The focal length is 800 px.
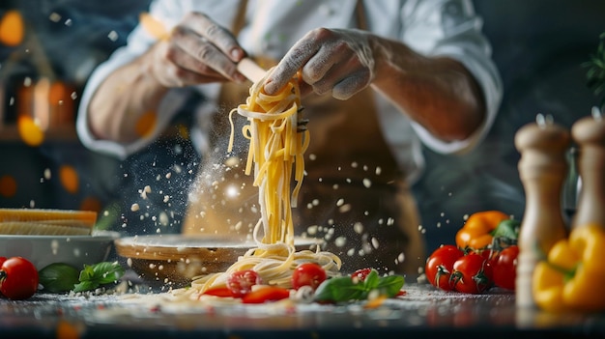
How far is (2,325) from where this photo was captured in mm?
1461

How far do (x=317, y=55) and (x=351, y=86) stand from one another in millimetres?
233

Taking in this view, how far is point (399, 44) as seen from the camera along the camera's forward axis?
10.6ft

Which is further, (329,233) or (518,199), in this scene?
(518,199)

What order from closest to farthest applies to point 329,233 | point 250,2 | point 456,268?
point 456,268, point 329,233, point 250,2

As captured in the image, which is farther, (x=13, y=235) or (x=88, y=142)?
(x=88, y=142)

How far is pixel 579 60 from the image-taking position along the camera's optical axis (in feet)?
13.0

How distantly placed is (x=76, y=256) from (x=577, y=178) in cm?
136

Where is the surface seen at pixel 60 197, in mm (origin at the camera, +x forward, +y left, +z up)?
(4273, 1291, -149)

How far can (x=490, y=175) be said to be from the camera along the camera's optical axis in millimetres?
3959

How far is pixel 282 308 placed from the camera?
1732mm

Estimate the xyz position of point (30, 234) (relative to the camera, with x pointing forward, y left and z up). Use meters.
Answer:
(2.26, 0.77, -0.18)

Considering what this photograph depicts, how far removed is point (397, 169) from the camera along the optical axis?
3844mm

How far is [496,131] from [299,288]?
224cm

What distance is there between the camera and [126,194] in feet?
13.5

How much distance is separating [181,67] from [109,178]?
1.57 m

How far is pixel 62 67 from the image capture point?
4258mm

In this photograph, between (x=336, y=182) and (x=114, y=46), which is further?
(x=114, y=46)

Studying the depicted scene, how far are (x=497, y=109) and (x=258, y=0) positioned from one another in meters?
1.28

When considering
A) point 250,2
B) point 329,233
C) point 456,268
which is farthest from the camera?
point 250,2

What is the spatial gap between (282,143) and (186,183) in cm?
39

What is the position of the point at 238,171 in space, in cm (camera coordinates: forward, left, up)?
(307, 25, -1)

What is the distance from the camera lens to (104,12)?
4.27 m
